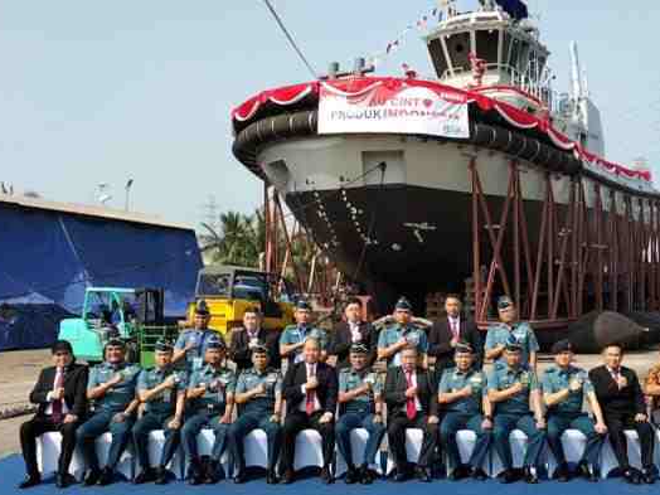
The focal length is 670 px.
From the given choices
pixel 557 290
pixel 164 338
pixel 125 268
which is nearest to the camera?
pixel 164 338

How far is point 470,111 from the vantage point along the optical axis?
52.3ft

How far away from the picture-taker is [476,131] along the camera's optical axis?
15982 millimetres

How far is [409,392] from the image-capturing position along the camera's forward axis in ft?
20.6

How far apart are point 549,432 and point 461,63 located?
64.6 feet

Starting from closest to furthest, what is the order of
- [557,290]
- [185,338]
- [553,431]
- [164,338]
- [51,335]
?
[553,431], [185,338], [164,338], [557,290], [51,335]

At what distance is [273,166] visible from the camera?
18.7 meters

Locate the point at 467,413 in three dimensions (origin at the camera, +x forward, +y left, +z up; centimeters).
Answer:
(629, -130, -157)

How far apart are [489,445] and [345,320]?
7.48ft

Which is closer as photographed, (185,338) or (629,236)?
(185,338)

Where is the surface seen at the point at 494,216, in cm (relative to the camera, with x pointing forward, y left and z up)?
(1820, -450, 86)

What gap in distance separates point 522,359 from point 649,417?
4.34 feet

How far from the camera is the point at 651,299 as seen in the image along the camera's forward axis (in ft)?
91.7

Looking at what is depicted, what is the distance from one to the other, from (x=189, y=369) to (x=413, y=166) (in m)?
10.5

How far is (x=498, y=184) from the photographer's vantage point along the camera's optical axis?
1736 centimetres

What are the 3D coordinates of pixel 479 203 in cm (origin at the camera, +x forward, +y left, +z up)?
(1746, -392, 116)

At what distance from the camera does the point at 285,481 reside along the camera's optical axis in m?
6.17

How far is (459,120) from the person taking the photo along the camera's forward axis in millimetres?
15523

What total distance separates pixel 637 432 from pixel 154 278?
27.6 metres

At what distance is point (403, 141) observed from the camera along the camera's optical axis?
16.1 m

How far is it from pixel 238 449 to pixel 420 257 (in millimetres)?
12751

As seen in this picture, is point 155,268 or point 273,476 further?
point 155,268
